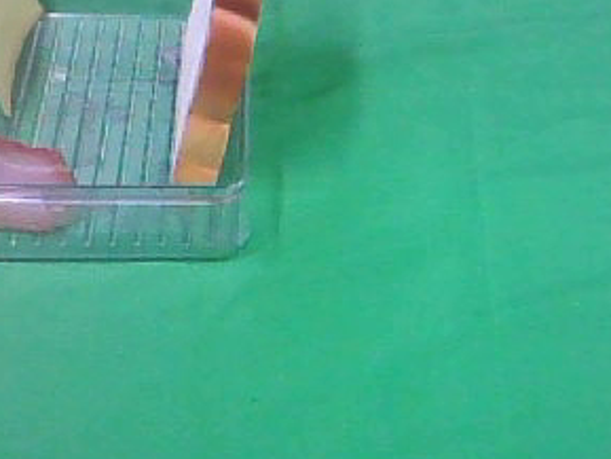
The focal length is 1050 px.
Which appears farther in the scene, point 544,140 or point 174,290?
point 544,140

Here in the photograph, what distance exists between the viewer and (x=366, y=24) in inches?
22.77

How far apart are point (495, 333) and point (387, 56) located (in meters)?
0.184

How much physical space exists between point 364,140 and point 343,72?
52 millimetres

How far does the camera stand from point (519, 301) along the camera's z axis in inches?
17.84

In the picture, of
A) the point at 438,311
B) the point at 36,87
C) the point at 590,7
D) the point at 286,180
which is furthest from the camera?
the point at 590,7

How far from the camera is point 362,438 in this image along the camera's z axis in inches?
15.97

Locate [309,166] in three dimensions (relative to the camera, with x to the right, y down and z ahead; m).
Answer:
(0.002, -0.030, 0.506)

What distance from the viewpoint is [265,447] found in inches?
15.86

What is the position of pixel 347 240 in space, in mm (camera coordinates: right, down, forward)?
(19, 5, 475)

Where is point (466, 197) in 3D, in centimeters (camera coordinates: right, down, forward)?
(7.5, -1.5, 49.3)

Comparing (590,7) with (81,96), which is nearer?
(81,96)

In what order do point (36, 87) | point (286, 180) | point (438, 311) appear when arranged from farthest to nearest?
1. point (36, 87)
2. point (286, 180)
3. point (438, 311)

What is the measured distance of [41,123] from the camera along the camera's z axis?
1.705 ft

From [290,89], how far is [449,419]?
0.674 ft

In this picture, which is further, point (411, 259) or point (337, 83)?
point (337, 83)

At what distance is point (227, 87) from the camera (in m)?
0.444

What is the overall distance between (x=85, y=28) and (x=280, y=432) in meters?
0.268

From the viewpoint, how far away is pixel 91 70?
546mm

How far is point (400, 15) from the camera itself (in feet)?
1.918

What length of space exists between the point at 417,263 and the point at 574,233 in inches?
2.95

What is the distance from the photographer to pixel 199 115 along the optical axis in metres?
0.456
